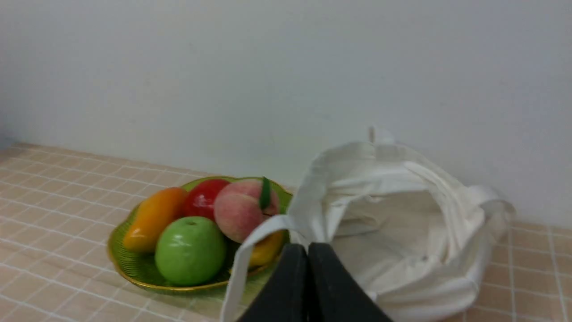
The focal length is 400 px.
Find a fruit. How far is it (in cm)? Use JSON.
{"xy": [191, 245], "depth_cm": 46.9}
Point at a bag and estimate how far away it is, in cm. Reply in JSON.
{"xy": [412, 227], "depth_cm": 57.4}
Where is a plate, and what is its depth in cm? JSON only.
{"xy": [134, 264], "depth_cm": 52.2}
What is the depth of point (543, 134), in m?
0.514
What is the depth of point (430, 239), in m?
0.535
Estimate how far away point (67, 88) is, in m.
0.804
